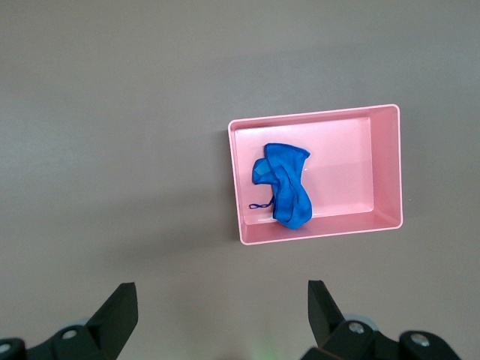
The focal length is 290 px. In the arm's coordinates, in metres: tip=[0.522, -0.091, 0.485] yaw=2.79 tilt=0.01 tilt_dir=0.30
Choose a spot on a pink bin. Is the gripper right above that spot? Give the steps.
Pink bin: pixel (315, 114)
Spot straight below the gripper: (235, 187)
Offset right in the picture ≈ 0.152 m
Offset up in the picture ≈ 0.137 m
Picture right, in the arm's axes = (cos(yaw), sin(yaw)) = (cos(2.79), sin(2.79)) = (-0.939, 0.344)
Picture up, in the arm's axes = (-sin(yaw), cos(yaw)) = (-0.344, -0.939)
Move = offset right × picture right + offset up × picture up = 0.152 × (-0.939, 0.344) + 0.137 × (-0.344, -0.939) = (-0.190, -0.076) m
Goal = tip + move = (0.522, -0.091) + (-0.190, -0.076) = (0.332, -0.167) m
Length of the move = √((-0.190)² + (-0.076)²) = 0.205 m
Lined up (within 0.02 m)? 0.205 ≥ 0.02, so no
